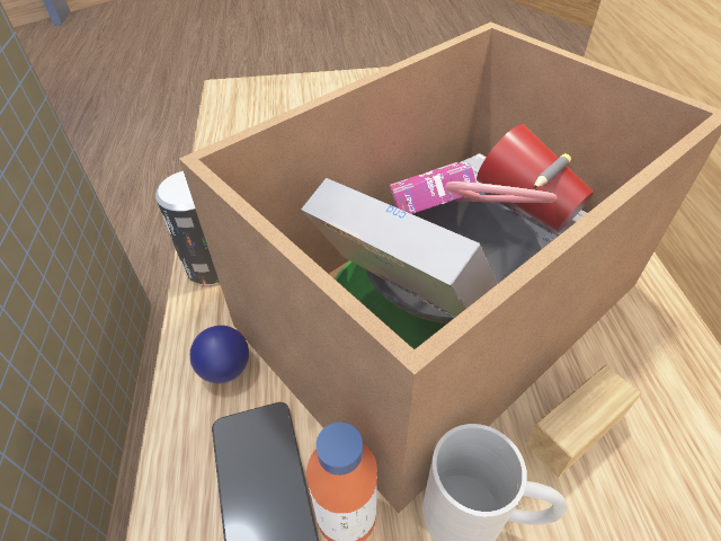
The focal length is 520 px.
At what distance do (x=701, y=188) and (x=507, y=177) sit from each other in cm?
41.1

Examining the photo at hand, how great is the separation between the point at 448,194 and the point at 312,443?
0.265m

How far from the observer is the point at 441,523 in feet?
1.264

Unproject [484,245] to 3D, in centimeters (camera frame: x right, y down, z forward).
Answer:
(13.6, -2.8, 56.4)

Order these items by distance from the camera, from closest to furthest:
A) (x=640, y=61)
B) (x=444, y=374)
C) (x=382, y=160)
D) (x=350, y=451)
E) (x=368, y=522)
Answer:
(x=444, y=374) < (x=350, y=451) < (x=368, y=522) < (x=382, y=160) < (x=640, y=61)

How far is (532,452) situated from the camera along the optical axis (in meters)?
0.467

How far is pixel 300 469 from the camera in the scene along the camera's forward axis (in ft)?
1.481

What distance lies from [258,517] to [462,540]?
0.165 meters

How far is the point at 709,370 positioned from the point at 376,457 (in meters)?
0.363

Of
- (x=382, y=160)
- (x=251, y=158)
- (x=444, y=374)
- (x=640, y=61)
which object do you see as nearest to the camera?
(x=444, y=374)

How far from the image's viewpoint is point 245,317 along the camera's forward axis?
1.657 ft

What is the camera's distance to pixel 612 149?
20.66 inches

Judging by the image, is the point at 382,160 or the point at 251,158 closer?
the point at 251,158

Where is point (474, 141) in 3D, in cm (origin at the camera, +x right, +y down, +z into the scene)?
(14.7, -16.6, 66.4)

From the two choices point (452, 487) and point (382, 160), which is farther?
point (382, 160)

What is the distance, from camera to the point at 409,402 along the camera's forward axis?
0.970ft

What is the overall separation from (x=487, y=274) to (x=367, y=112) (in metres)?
0.213

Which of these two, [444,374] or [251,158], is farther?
[251,158]

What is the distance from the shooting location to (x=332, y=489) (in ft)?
1.116

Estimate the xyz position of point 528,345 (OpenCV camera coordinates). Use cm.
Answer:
(13.3, 5.9, 41.0)

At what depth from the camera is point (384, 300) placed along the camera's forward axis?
0.580 meters

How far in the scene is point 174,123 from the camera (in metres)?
2.011

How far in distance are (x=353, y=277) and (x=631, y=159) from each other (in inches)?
12.08
